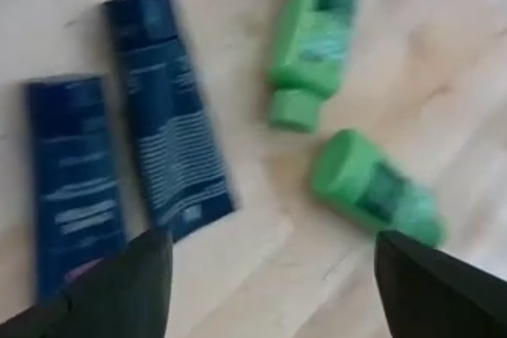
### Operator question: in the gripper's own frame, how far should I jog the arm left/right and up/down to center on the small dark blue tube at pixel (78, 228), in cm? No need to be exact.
6 centimetres to the left, 3 centimetres down.

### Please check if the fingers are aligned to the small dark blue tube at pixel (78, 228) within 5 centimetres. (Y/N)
N.

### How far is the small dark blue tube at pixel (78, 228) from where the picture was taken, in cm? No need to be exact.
18 centimetres.

